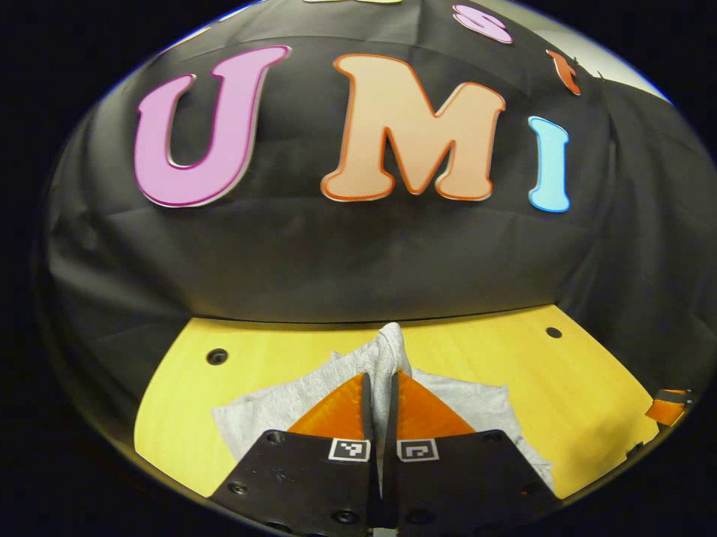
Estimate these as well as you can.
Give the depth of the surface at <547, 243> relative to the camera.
The z-distance from the camera to the surface at <547, 243> is 466 mm.

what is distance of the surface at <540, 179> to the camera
The camera sees the surface at <540, 179> at a depth of 378 mm.

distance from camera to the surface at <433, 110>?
From the lens, the surface at <433, 110> is about 301 mm away.

